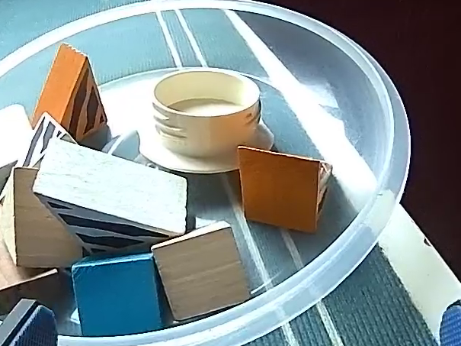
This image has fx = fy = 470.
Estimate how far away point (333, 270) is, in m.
0.137
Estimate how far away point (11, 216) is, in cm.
16.4
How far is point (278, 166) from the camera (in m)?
0.167
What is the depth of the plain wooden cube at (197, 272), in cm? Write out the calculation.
Actual size ≈ 2.9 cm
Edge pixels: (162, 284), (240, 259)
Apparent size = √((240 - 162)² + (284 - 259)²) = 82 px
Depth = focal length · actual size / apparent size = 470 · 2.9 / 82 = 16.6 cm
